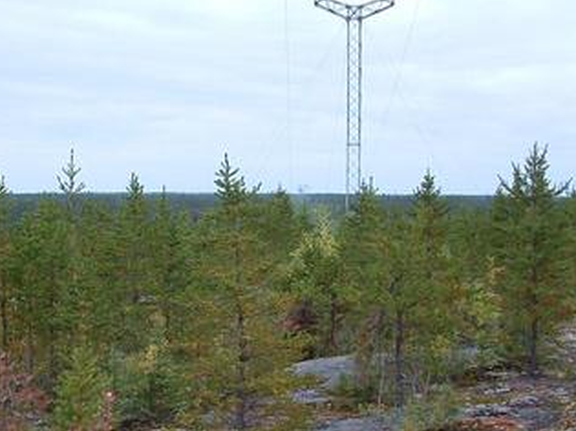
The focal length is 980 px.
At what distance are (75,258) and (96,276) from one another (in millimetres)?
1975

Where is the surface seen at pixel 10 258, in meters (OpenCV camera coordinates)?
(-10.67, 1.67, 36.83)

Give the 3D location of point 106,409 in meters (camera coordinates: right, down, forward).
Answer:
(-1.55, 1.68, 8.33)

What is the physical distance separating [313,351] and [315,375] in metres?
13.1

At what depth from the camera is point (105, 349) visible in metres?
38.2

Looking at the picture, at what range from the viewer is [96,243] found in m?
44.7

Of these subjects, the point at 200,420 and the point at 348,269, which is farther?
the point at 348,269

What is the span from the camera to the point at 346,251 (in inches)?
1686

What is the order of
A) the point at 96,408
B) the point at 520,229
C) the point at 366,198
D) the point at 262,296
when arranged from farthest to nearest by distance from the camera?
the point at 366,198 → the point at 520,229 → the point at 262,296 → the point at 96,408

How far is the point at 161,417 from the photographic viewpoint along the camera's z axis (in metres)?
36.2

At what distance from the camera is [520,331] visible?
3743cm

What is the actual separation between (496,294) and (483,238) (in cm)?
1357

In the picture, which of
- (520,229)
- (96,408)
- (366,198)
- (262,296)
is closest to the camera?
(96,408)

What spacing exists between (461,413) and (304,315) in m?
22.6

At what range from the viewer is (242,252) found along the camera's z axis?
23924 millimetres

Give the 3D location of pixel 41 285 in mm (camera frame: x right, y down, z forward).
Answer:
(-9637, 2769, 37588)

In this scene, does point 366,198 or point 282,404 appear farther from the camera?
point 366,198

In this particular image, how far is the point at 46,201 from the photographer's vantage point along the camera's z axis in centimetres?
4435

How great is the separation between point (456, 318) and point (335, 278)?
521 inches

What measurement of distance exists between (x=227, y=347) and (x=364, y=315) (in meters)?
10.9

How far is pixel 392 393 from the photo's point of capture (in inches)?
1377

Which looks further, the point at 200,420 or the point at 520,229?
the point at 520,229

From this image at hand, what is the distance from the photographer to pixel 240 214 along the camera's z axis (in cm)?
2458
